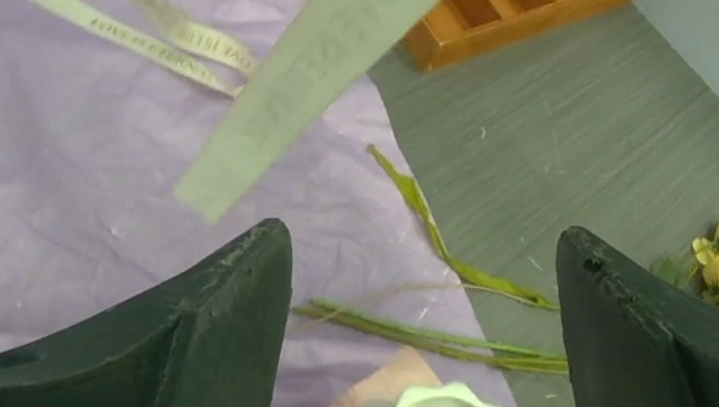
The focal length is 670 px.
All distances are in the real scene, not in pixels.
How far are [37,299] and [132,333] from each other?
428mm

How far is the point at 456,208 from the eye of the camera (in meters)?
0.594

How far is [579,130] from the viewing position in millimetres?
678

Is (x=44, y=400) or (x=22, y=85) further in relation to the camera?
(x=22, y=85)

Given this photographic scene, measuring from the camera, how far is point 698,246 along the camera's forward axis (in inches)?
25.38

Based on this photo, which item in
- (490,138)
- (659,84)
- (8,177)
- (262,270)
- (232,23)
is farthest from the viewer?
(659,84)

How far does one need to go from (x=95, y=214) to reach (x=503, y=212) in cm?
33.7

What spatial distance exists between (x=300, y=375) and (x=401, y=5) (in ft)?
1.104

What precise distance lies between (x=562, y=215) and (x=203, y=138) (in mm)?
332

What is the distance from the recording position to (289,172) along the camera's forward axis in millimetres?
559

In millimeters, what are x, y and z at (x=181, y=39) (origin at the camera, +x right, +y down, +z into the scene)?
(-149, -139, 575)

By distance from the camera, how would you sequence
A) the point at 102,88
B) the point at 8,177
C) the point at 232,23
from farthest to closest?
the point at 232,23, the point at 102,88, the point at 8,177

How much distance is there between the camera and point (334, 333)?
1.692ft

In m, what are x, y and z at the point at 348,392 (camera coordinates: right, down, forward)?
(-0.006, 0.123, 0.452)

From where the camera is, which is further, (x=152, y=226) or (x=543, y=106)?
(x=543, y=106)

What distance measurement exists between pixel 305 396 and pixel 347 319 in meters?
0.088

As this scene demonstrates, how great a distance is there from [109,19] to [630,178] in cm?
51.6

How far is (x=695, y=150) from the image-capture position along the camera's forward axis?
713 millimetres

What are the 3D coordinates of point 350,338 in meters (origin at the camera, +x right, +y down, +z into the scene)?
(-0.005, 0.101, 0.517)

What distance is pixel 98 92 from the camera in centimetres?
54.2

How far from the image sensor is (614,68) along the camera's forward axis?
0.736m

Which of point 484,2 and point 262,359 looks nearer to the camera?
point 262,359

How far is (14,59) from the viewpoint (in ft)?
1.752
